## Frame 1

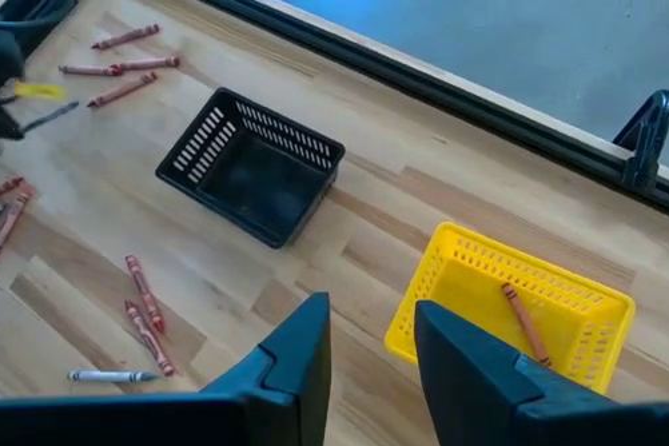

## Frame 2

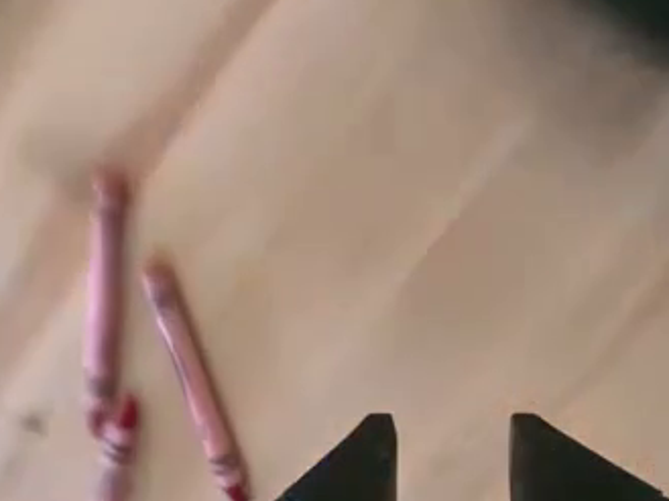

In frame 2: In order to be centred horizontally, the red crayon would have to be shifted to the right.
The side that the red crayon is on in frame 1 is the left.
